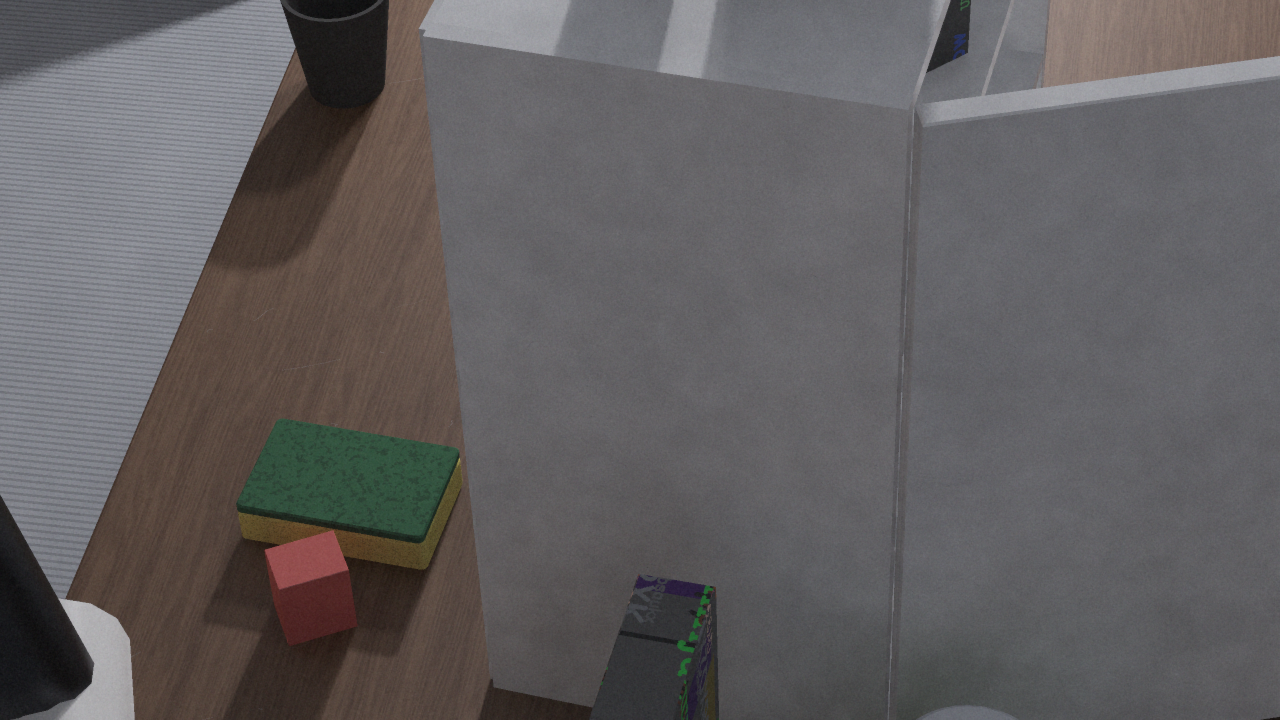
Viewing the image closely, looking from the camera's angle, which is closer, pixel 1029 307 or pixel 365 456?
pixel 1029 307

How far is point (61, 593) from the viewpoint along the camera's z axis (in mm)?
2553

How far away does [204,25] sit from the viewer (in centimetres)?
314.7

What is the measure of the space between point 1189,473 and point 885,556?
0.471 ft

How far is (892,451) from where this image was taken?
127.1 centimetres

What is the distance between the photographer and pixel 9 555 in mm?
1236

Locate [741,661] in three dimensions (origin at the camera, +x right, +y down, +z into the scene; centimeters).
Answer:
(5.0, 14.8, 140.2)

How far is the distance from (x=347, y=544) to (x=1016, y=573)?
15.36 inches

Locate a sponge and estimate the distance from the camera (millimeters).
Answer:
(351,492), 1538 millimeters

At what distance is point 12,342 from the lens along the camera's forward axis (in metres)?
2.791

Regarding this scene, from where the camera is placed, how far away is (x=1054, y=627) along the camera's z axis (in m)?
1.359

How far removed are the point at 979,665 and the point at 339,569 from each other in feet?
1.106

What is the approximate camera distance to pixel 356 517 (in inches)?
60.01

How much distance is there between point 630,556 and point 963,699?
6.96 inches

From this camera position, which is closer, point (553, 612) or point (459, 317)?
point (459, 317)

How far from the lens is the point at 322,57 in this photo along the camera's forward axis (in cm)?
178.3

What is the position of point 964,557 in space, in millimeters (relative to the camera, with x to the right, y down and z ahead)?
(149, 91, 1313)

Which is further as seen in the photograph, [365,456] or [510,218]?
[365,456]
